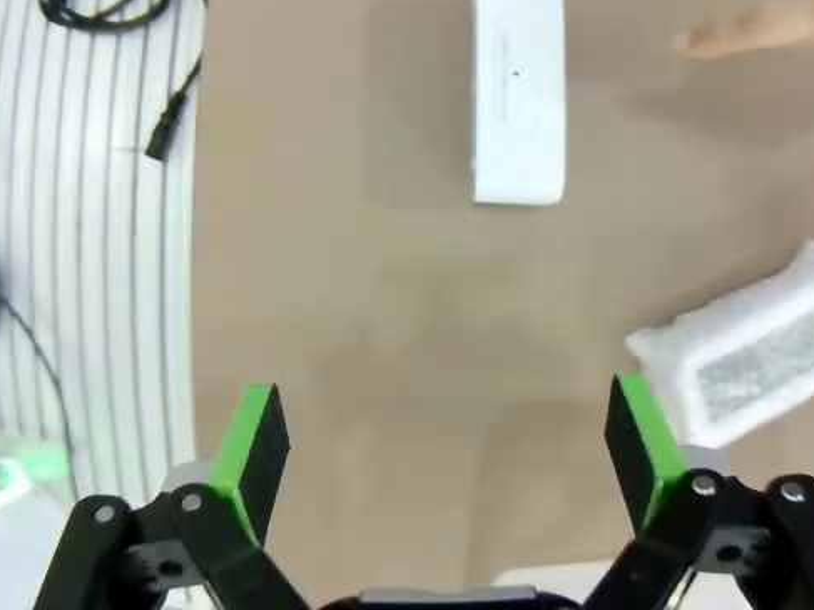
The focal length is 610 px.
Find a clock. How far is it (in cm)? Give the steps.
Position in the image: (518, 84)
Edge pixels: (473, 84), (565, 84)
Size in the image = 565 - 473 = 92 px
Actual size ≈ 4.9 cm
Depth = focal length × actual size / size in the image = 610 × 4.9 / 92 = 32.5 cm
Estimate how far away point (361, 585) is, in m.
0.39
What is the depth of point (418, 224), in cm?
38.3
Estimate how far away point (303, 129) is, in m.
0.38
